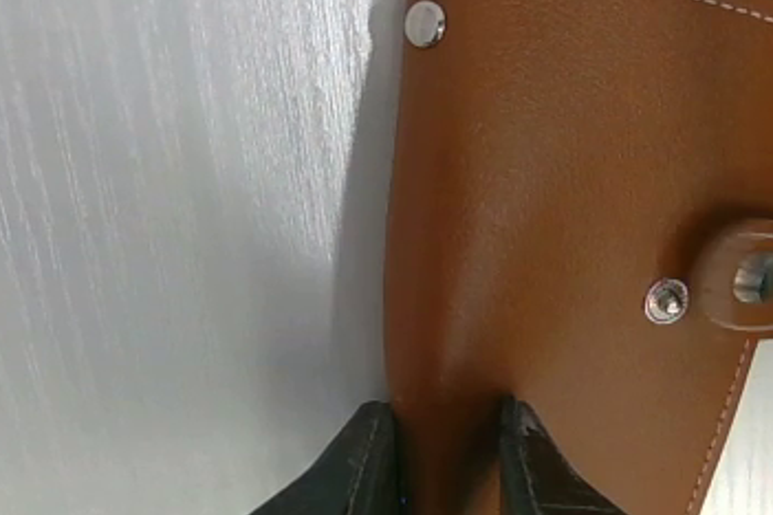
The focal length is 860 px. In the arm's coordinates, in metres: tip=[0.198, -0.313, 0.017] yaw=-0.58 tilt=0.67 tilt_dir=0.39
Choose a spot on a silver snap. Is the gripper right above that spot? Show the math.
Silver snap: at (426, 20)
Spot straight below the gripper: (446, 424)
Error right in the image ≈ -0.004 m
Error up in the image ≈ 0.067 m
Image right, in the arm's axes = (cos(yaw), sin(yaw)) = (cos(-0.58), sin(-0.58)) = (0.836, -0.548)
Image up, in the arm's axes = (-sin(yaw), cos(yaw)) = (0.548, 0.836)
Move = error right × image right + error up × image up = -0.004 × (0.836, -0.548) + 0.067 × (0.548, 0.836) = (0.033, 0.058) m
Target = tip + move = (0.198, -0.313) + (0.033, 0.058) = (0.231, -0.255) m
Distance to move = √(0.033² + 0.058²) = 0.067 m
Lined up (within 0.02 m)? 0.067 ≥ 0.02, so no
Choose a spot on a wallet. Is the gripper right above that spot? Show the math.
Wallet: at (602, 236)
Spot straight below the gripper: (446, 424)
Error right in the image ≈ 0.024 m
Error up in the image ≈ 0.033 m
Image right, in the arm's axes = (cos(yaw), sin(yaw)) = (cos(-0.58), sin(-0.58)) = (0.836, -0.548)
Image up, in the arm's axes = (-sin(yaw), cos(yaw)) = (0.548, 0.836)
Move = error right × image right + error up × image up = 0.024 × (0.836, -0.548) + 0.033 × (0.548, 0.836) = (0.038, 0.014) m
Target = tip + move = (0.198, -0.313) + (0.038, 0.014) = (0.236, -0.299) m
Distance to move = √(0.038² + 0.014²) = 0.040 m
Lined up (within 0.02 m)? 0.040 ≥ 0.02, so no
